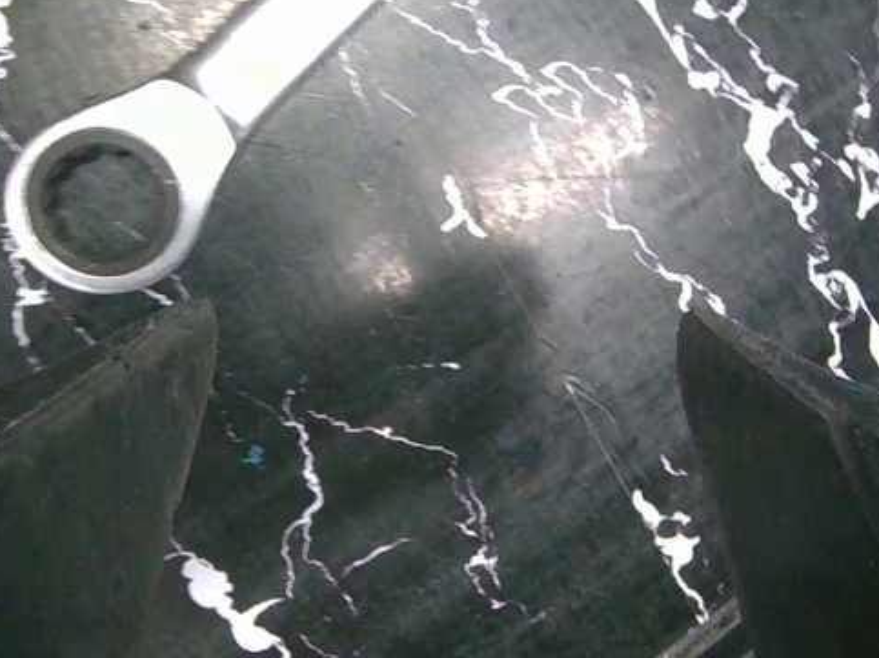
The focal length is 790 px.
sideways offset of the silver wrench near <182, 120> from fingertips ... 5.1 centimetres to the left
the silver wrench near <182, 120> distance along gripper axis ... 3.2 centimetres
